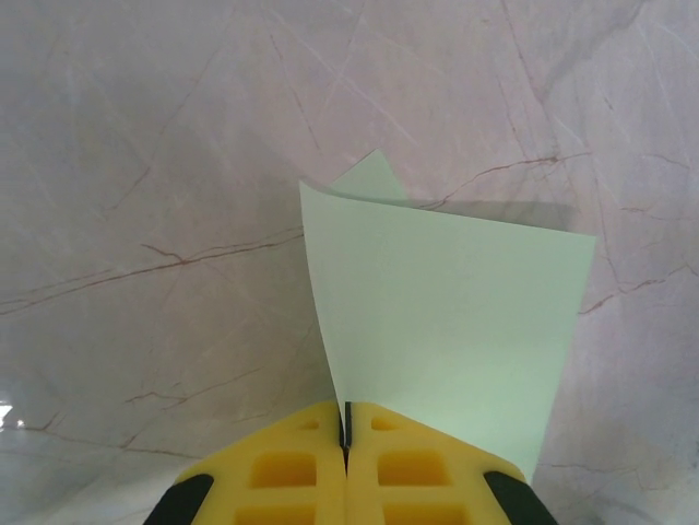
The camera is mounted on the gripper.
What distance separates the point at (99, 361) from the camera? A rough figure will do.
About 3 in
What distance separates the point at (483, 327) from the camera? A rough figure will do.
About 5 in
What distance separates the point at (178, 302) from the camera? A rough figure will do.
About 3 in
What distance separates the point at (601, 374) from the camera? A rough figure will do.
About 6 in
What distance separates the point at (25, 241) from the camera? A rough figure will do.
About 3 in
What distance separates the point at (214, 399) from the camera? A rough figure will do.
About 4 in
